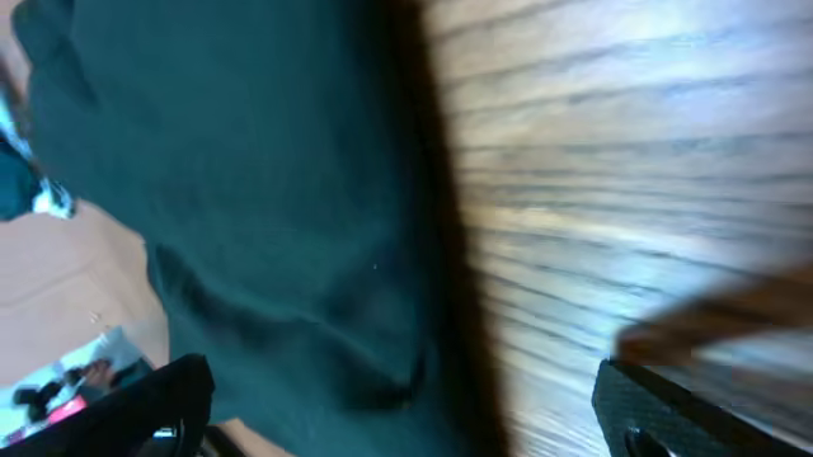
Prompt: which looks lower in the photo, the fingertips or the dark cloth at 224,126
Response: The fingertips are lower in the photo.

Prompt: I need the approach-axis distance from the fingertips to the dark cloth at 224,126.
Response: Moving straight along its axis, the tool tip reaches the level of the dark cloth at 224,126 after 0.070 m.

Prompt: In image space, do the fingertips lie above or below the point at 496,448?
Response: In the photo, the fingertips are above the point at 496,448.

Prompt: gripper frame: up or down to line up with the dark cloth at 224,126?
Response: To aim directly at the dark cloth at 224,126, the end effector must shift, in its own frame, up.

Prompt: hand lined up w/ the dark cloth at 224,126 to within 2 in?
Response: no

